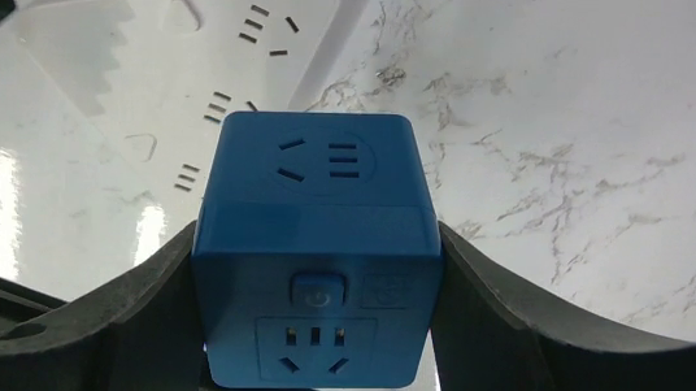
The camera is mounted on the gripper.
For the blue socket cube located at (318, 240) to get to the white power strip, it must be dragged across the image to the left.
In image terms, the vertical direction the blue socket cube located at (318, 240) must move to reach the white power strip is up.
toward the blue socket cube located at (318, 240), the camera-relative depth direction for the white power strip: closer
